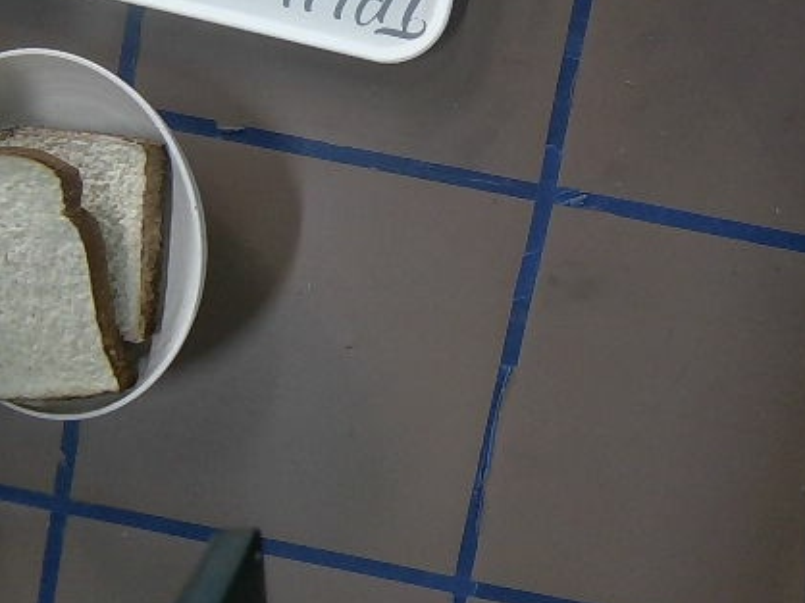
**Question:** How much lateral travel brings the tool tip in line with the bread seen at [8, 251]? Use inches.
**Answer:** left by 10.0in

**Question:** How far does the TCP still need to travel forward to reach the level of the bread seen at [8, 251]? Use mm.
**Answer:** around 313mm

